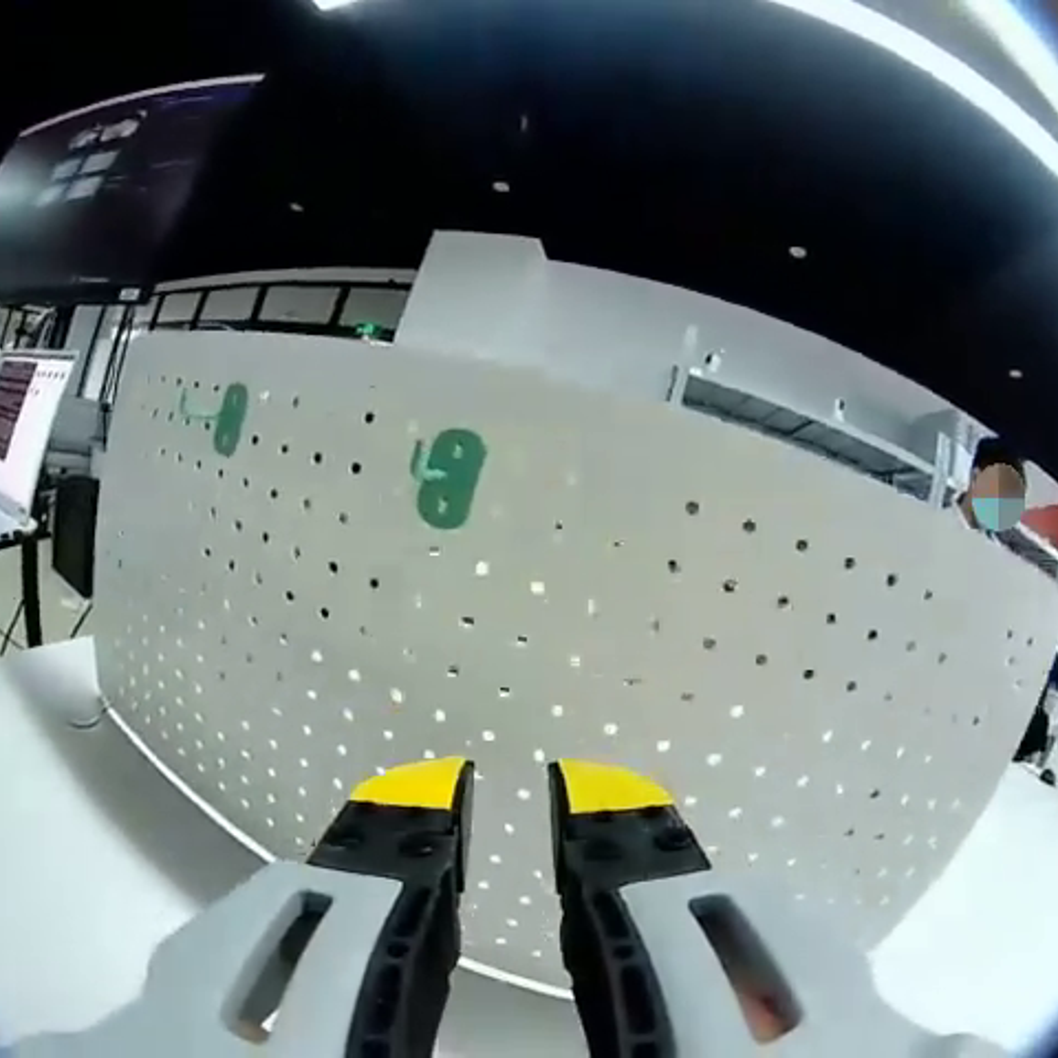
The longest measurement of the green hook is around 4cm.
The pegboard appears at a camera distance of 19cm.
